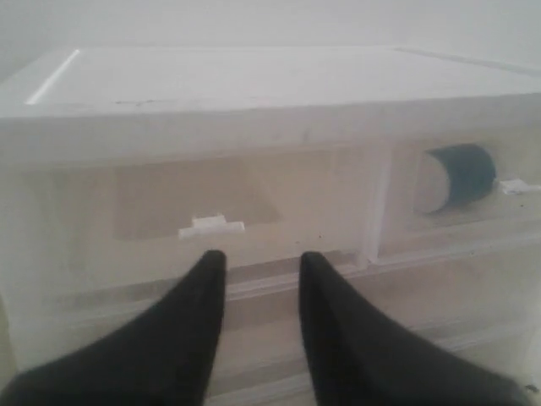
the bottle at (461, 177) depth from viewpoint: 24.2 cm
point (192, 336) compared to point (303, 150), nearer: Point (192, 336)
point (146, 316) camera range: 8.3 cm
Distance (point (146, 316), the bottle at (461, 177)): 21.1 cm
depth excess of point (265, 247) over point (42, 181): 4.3 cm
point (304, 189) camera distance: 21.6 cm
